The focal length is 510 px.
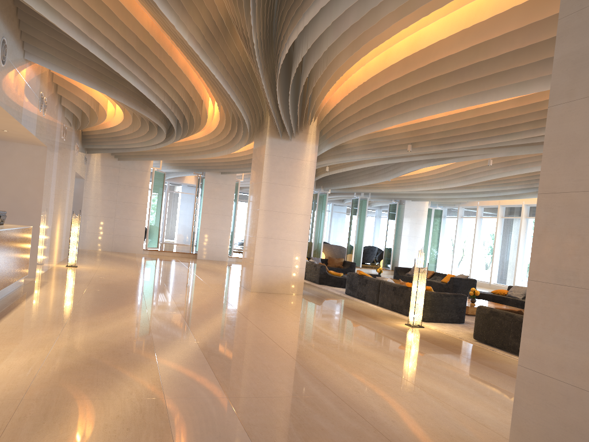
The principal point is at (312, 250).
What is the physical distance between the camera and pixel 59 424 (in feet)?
11.0

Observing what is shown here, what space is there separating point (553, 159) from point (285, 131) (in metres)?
8.61

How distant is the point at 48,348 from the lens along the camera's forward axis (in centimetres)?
513

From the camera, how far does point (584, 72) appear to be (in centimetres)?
340

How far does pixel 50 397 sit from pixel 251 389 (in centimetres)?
158

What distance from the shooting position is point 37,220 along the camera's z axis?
33.0 ft

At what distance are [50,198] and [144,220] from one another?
9.02m

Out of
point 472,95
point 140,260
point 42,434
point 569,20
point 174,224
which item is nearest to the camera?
point 42,434

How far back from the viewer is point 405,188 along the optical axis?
63.8 ft

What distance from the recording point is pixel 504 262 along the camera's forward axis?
20980 mm

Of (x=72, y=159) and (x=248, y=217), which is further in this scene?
(x=72, y=159)

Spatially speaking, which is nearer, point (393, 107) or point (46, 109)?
point (393, 107)

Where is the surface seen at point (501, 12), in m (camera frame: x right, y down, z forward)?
(2.11, -2.63, 5.66)

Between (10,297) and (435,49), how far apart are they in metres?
7.12

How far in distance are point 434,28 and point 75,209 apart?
52.7ft

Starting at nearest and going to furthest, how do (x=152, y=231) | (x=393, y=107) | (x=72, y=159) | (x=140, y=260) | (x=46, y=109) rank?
(x=393, y=107)
(x=46, y=109)
(x=72, y=159)
(x=140, y=260)
(x=152, y=231)

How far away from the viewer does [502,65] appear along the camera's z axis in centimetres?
628

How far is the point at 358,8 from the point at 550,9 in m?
1.91

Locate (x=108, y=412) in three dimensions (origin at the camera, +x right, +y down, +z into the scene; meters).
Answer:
(-1.45, 1.15, 3.64)

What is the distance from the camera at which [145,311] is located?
7.79 metres

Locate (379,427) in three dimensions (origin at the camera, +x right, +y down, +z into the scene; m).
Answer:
(0.52, 1.35, 3.91)

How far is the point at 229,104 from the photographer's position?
9.49 m

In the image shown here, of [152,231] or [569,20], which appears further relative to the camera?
[152,231]
